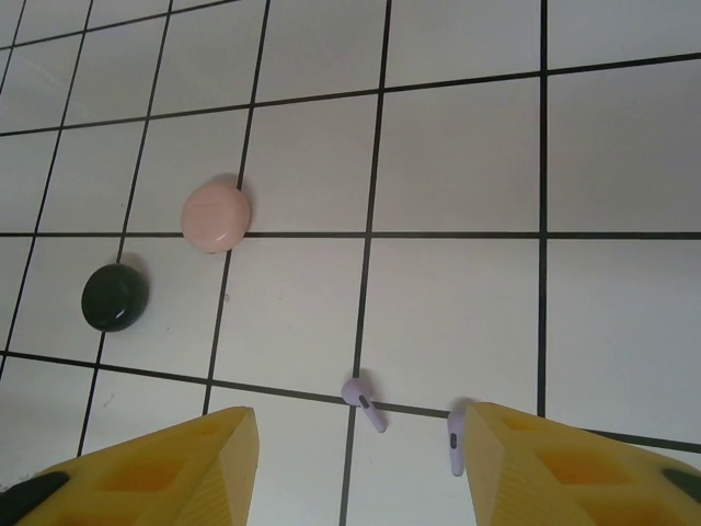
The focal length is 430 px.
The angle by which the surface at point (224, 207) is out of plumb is 78°.
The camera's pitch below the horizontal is 67°.
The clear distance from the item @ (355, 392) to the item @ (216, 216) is 11.8cm.
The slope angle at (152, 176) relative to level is 0°.
